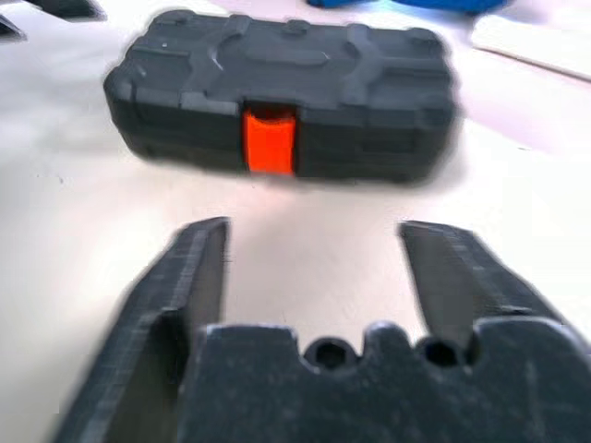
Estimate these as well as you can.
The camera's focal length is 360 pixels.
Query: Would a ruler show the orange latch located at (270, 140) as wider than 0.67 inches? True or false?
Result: True.
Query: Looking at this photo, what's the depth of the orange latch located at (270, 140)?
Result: Approx. 8.0 inches.
